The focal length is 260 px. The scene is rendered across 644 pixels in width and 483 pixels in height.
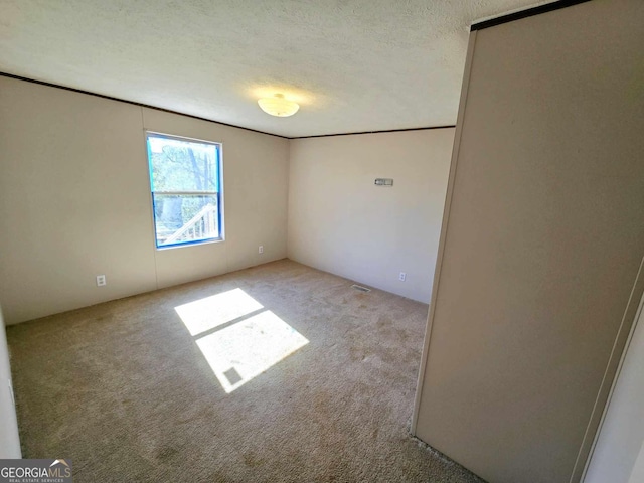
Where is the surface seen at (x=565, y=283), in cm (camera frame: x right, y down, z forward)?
(102, 17, 107)

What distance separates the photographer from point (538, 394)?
46.7 inches

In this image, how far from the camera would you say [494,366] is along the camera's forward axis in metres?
1.29

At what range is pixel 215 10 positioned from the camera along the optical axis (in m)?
1.20

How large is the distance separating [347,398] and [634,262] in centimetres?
170

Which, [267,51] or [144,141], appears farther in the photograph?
[144,141]

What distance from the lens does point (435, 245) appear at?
3297 millimetres

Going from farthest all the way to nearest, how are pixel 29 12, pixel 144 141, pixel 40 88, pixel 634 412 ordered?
pixel 144 141 → pixel 40 88 → pixel 29 12 → pixel 634 412

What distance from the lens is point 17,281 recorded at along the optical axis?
2471 millimetres

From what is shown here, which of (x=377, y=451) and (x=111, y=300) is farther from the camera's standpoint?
(x=111, y=300)

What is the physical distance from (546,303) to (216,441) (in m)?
1.88

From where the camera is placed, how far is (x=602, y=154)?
3.14 feet

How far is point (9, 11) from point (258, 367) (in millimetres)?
2552

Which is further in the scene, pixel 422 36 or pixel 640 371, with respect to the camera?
pixel 422 36

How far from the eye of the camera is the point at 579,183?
1005 mm

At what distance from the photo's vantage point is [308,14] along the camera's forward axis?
1.19 m

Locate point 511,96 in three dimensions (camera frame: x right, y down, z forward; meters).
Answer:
(0.81, -0.62, 1.10)

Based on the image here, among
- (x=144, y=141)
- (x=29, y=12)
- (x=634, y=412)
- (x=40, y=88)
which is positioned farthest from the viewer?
(x=144, y=141)

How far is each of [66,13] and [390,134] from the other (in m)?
3.13

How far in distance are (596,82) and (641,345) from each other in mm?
945

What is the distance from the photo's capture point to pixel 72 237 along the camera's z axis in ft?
8.90

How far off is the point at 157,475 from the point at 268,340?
1224mm

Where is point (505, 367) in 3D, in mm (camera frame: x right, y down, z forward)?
(899, 618, 1256)
